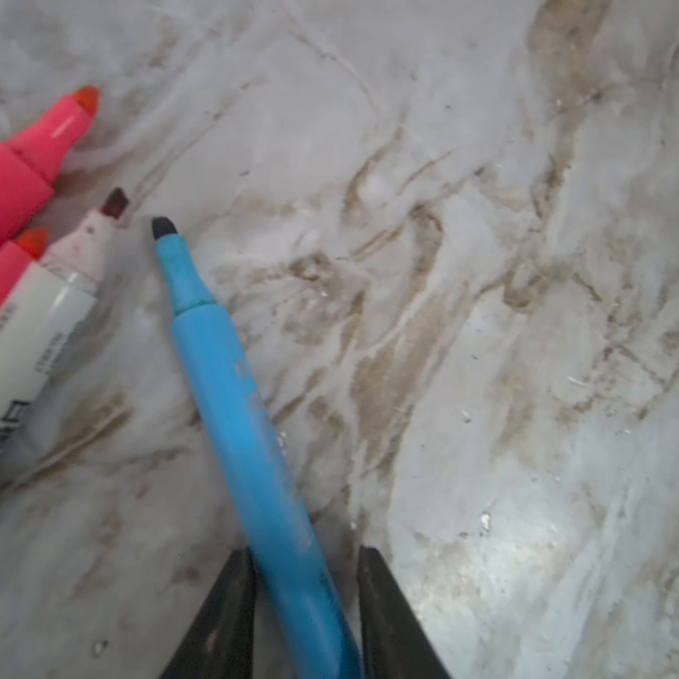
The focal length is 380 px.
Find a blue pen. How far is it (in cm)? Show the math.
Position in the image: (239, 428)
Edge pixels: (219, 462), (277, 440)
Size in pixels = √((277 - 219)² + (462 - 440)²) = 62 px
True size ≈ 1.4 cm
Distance from the camera = focal length × true size / size in pixels = 380 × 1.4 / 62 = 8.6 cm
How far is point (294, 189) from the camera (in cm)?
10.8
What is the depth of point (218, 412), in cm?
8.8
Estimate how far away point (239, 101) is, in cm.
10.9
